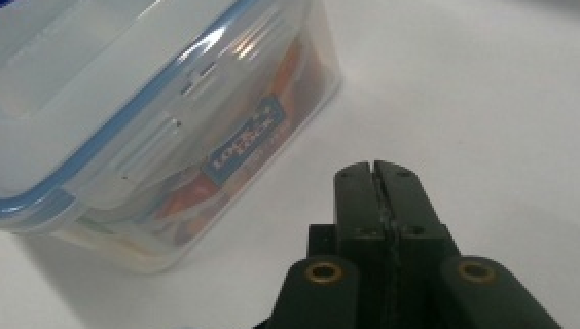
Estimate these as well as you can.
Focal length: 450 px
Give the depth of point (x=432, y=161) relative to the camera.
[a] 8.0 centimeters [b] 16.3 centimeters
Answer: b
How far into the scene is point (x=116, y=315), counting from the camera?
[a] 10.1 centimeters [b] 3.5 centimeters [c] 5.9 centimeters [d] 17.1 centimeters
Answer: d
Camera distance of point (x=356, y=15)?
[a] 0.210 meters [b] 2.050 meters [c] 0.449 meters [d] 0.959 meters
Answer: a
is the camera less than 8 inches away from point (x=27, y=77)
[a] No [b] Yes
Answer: b
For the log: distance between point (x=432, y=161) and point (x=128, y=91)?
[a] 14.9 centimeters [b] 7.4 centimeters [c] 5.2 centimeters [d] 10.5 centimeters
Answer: d
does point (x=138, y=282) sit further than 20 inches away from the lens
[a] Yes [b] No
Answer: b
